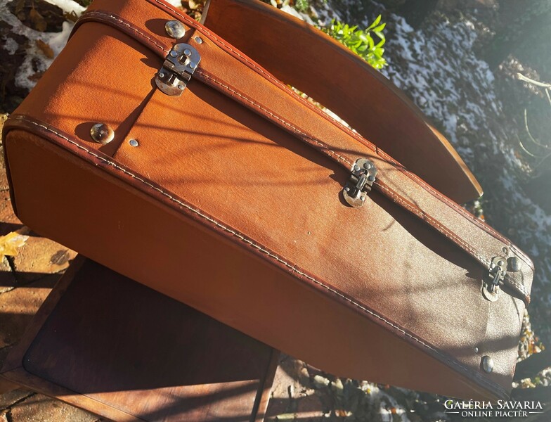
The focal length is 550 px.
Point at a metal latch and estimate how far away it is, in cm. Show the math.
Location: (177, 69)
Edges: (164, 93), (190, 46)
Apparent size = sqrt((190 - 164)^2 + (93 - 46)^2) = 54 px
True size: about 5.7 cm
Distance = focal length * true size / apparent size = 550 * 5.7 / 54 = 58.1 cm
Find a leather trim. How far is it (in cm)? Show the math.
Location: (231, 234)
Edges: (10, 118), (505, 392)
Apparent size = sqrt((505 - 10)^2 + (392 - 118)^2) = 566 px
True size: about 55.9 cm
Distance = focal length * true size / apparent size = 550 * 55.9 / 566 = 54.3 cm
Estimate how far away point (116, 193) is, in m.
0.547
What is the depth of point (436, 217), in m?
0.694
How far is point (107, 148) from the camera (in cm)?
54.0
